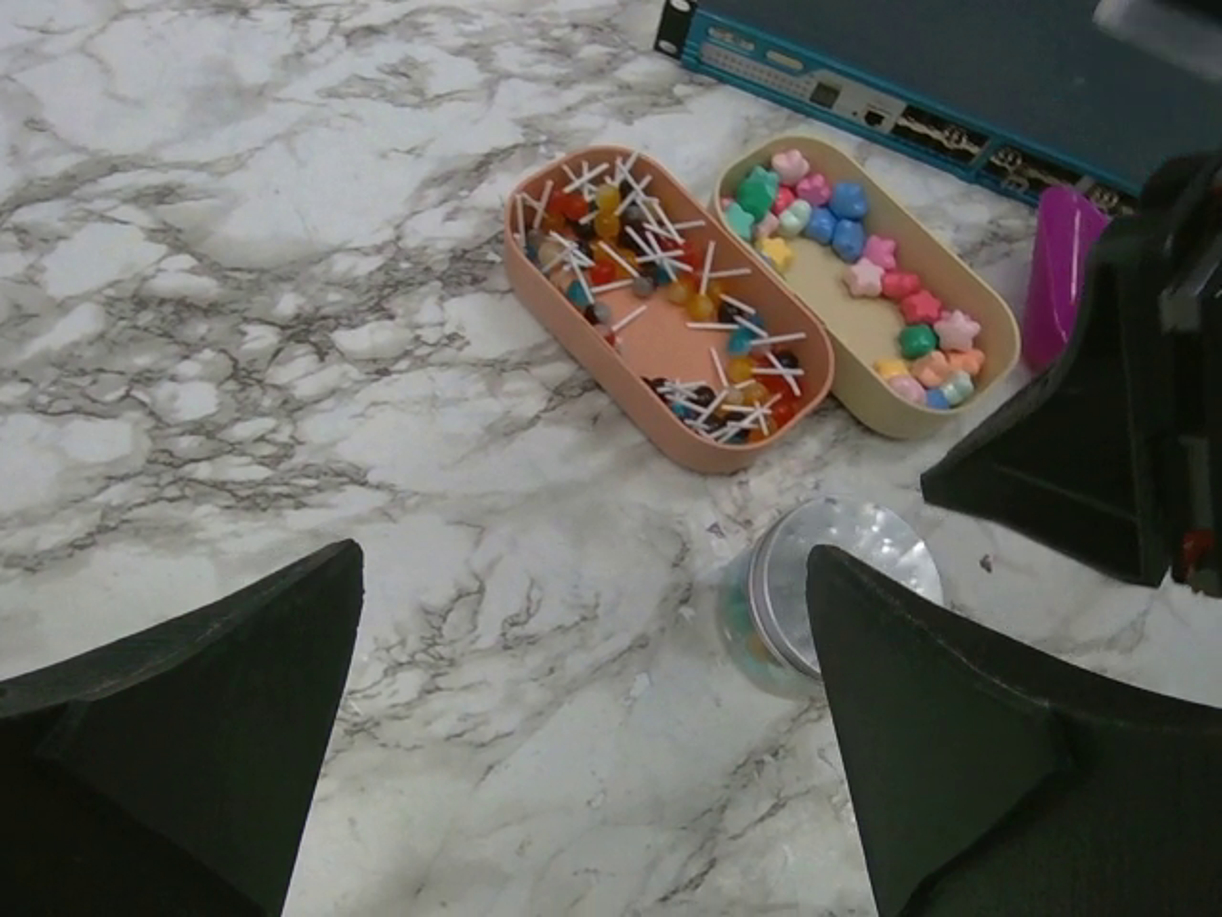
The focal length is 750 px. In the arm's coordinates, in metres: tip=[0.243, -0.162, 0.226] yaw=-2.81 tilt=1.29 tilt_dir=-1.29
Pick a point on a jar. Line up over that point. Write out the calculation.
Jar: pixel (760, 602)
Going straight down, the gripper lands at: (520, 694)
Error right in the image ≈ 0.093 m
Error up in the image ≈ 0.030 m
Image right, in the arm's axes = (cos(yaw), sin(yaw)) = (cos(-2.81), sin(-2.81)) = (-0.946, -0.326)
Image up, in the arm's axes = (-sin(yaw), cos(yaw)) = (0.326, -0.946)
Move = error right · image right + error up · image up = 0.093 · (-0.946, -0.326) + 0.030 · (0.326, -0.946) = (-0.078, -0.059) m
Goal = tip + move = (0.243, -0.162) + (-0.078, -0.059) = (0.165, -0.221) m
Length of the move = √((-0.078)² + (-0.059)²) = 0.098 m
Lined up before moving (within 0.02 m)? 0.098 ≥ 0.02, so no
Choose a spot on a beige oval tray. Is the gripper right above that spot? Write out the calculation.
Beige oval tray: pixel (863, 325)
Going straight down, the gripper lands at: (520, 694)
Error right in the image ≈ 0.191 m
Error up in the image ≈ 0.213 m
Image right, in the arm's axes = (cos(yaw), sin(yaw)) = (cos(-2.81), sin(-2.81)) = (-0.946, -0.326)
Image up, in the arm's axes = (-sin(yaw), cos(yaw)) = (0.326, -0.946)
Move = error right · image right + error up · image up = 0.191 · (-0.946, -0.326) + 0.213 · (0.326, -0.946) = (-0.111, -0.264) m
Goal = tip + move = (0.243, -0.162) + (-0.111, -0.264) = (0.132, -0.426) m
Length of the move = √((-0.111)² + (-0.264)²) = 0.286 m
Lined up (within 0.02 m)? 0.286 ≥ 0.02, so no
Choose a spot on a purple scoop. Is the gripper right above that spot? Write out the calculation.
Purple scoop: pixel (1072, 220)
Going straight down, the gripper lands at: (520, 694)
Error right in the image ≈ 0.307 m
Error up in the image ≈ 0.268 m
Image right, in the arm's axes = (cos(yaw), sin(yaw)) = (cos(-2.81), sin(-2.81)) = (-0.946, -0.326)
Image up, in the arm's axes = (-sin(yaw), cos(yaw)) = (0.326, -0.946)
Move = error right · image right + error up · image up = 0.307 · (-0.946, -0.326) + 0.268 · (0.326, -0.946) = (-0.203, -0.354) m
Goal = tip + move = (0.243, -0.162) + (-0.203, -0.354) = (0.040, -0.516) m
Length of the move = √((-0.203)² + (-0.354)²) = 0.408 m
Lined up (within 0.02 m)? 0.408 ≥ 0.02, so no
